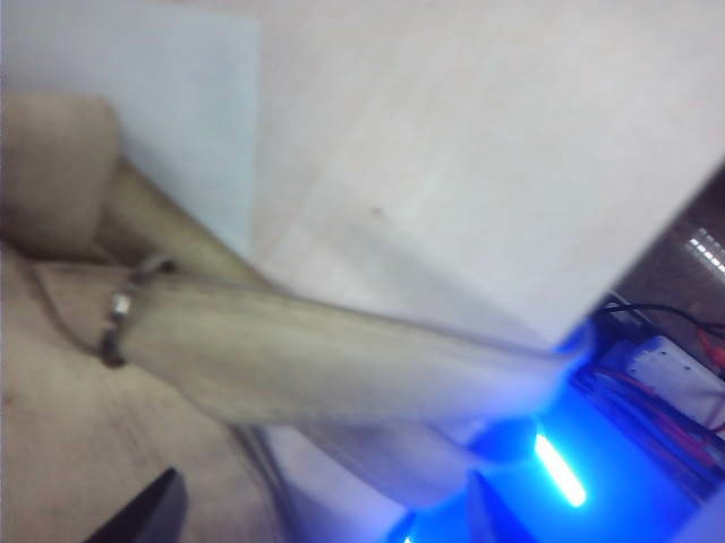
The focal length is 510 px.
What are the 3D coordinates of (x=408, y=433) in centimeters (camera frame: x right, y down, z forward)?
(1.0, 4.7, 14.9)

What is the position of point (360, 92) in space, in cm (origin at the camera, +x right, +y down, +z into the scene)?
(-0.3, -4.5, 12.8)

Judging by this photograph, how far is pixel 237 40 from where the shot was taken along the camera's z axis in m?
0.12

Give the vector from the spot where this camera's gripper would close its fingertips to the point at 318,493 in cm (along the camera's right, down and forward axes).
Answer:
(-0.7, 2.9, 6.2)

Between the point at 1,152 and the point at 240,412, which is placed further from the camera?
the point at 240,412

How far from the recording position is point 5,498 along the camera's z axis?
0.15m

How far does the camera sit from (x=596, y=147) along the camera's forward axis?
0.13 metres

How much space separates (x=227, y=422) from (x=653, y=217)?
13.0 centimetres

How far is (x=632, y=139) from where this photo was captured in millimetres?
134

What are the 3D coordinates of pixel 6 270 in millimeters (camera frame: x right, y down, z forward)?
(-90, 0, 127)

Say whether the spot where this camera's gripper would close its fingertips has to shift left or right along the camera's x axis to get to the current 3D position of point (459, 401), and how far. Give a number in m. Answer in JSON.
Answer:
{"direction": "right", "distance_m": 0.033}

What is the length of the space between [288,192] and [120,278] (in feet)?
0.15

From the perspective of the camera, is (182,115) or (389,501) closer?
(182,115)

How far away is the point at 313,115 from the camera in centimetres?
12.9

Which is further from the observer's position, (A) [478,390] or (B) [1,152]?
(A) [478,390]

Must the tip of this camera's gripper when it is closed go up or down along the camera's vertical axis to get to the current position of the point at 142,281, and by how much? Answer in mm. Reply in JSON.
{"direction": "up", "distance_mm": 36}

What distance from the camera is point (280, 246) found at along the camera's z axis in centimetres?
13.6

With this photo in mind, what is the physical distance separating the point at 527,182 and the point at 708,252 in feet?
3.04

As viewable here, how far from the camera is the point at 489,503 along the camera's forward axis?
0.281 feet

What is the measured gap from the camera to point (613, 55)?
0.423ft

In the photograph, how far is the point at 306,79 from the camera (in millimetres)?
127

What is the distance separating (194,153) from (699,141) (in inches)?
5.14

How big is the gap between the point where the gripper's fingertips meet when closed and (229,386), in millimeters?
51

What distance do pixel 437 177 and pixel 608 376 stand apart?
704 mm

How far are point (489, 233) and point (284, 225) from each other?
5.5 centimetres
